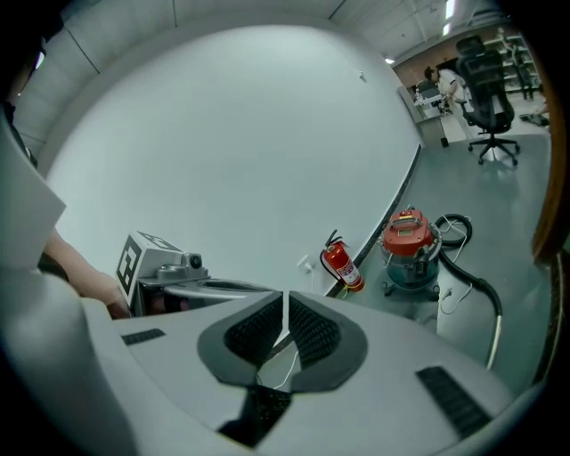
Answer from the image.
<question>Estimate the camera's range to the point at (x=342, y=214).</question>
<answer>approximately 85.5 cm</answer>
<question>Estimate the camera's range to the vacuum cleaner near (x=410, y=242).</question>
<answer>approximately 41.2 cm</answer>
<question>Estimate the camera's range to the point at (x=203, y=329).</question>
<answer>approximately 4.5 cm</answer>
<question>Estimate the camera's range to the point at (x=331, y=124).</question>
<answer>approximately 76.2 cm</answer>
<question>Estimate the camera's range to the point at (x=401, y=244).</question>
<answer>approximately 43.9 cm</answer>
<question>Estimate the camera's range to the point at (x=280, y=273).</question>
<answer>approximately 74.4 cm</answer>
